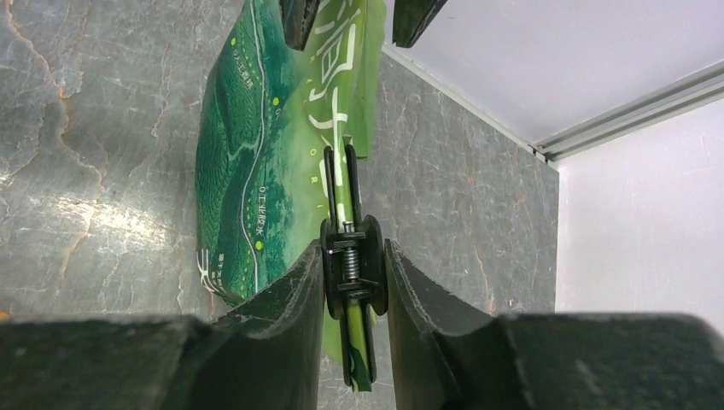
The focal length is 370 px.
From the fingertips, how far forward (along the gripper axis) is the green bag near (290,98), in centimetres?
Estimated 9.4 cm.
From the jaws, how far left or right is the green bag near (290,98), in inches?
Maybe 1.4 in to the left.
